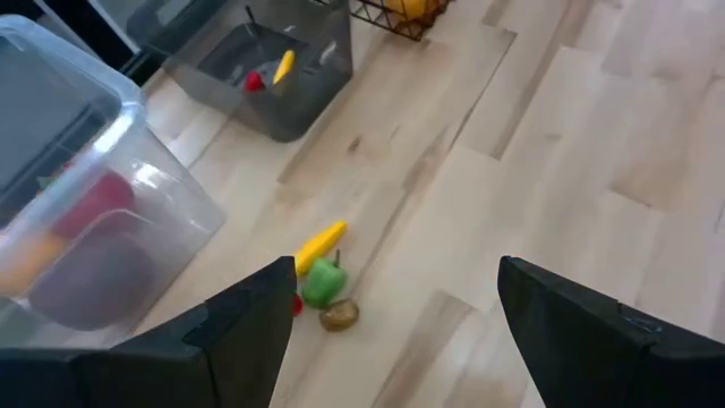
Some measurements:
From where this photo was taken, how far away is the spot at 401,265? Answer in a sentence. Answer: It's roughly 30.0 centimetres from the lens.
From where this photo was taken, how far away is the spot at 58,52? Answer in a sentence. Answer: It's roughly 24.4 centimetres from the lens.
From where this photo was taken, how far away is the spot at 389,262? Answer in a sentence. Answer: It's roughly 30.3 centimetres from the lens.
